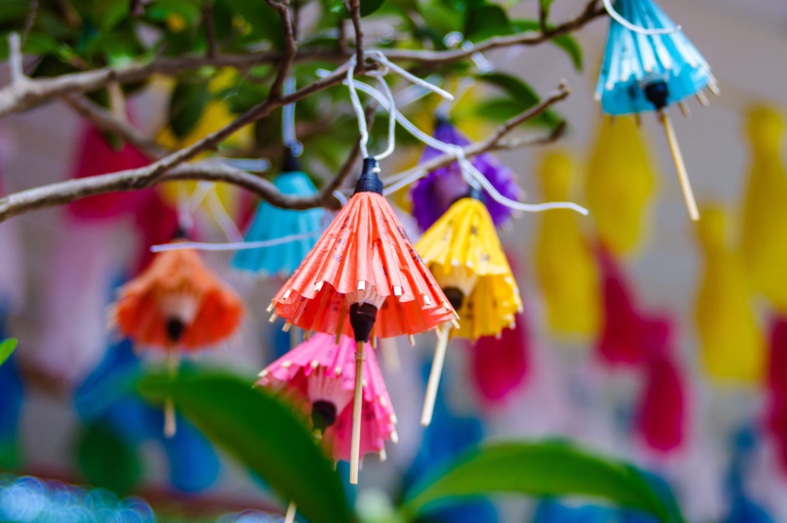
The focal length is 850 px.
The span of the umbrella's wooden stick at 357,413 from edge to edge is 0.2 centimeters.
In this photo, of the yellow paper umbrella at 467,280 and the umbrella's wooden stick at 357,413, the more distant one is the yellow paper umbrella.
